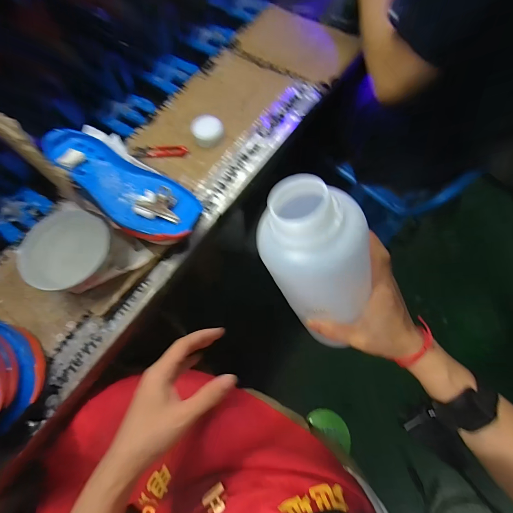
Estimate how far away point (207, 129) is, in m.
0.492
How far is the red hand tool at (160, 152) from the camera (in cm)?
50.4
